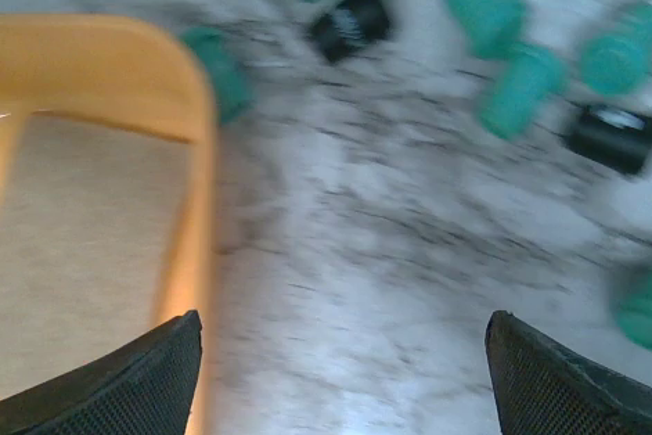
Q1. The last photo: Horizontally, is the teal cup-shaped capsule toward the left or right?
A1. right

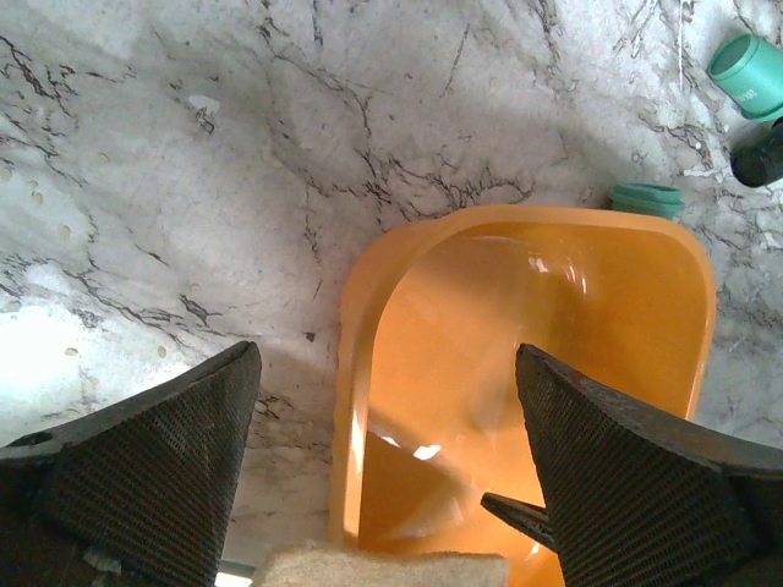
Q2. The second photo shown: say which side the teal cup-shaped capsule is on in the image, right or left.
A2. right

